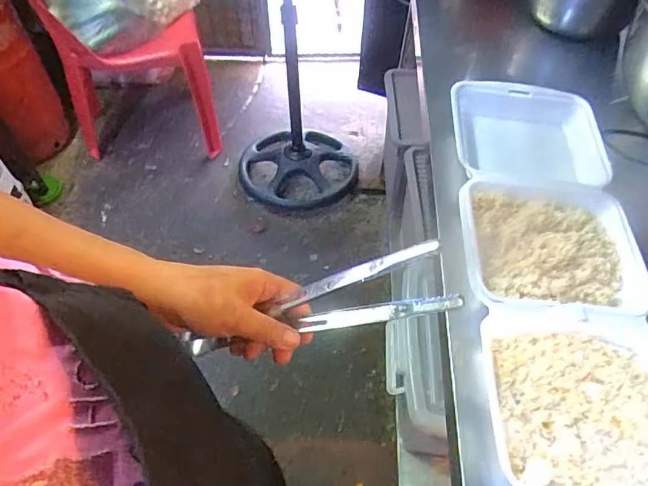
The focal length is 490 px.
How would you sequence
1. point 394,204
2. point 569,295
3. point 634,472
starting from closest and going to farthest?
point 634,472 → point 569,295 → point 394,204

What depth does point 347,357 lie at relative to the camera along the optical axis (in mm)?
1238

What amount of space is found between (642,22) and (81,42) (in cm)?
133.4

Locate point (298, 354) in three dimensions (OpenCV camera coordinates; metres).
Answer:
(-0.063, 0.278, 1.238)

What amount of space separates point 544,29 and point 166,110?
3.836ft

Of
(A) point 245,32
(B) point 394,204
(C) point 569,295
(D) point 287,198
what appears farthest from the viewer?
(A) point 245,32

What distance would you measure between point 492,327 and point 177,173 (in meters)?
1.365

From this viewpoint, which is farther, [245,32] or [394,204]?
[245,32]

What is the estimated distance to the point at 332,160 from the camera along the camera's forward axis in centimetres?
162.4

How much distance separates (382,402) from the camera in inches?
47.28

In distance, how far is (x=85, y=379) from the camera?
21.1 centimetres

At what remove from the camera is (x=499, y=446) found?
1.372ft

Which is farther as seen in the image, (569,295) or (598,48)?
(598,48)

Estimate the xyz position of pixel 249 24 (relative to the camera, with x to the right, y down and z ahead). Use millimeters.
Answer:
(-309, -908, 2069)

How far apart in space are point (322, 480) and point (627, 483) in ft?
2.663

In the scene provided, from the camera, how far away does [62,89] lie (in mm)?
1641

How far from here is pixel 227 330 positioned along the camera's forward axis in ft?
1.251

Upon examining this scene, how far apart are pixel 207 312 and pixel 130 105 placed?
4.977ft

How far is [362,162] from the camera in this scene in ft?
5.439

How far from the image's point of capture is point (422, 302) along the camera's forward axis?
15.99 inches

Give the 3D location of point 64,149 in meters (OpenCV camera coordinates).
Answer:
(-0.864, -0.311, 1.692)

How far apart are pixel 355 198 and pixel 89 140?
2.974 feet

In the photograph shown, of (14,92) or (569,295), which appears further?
(14,92)
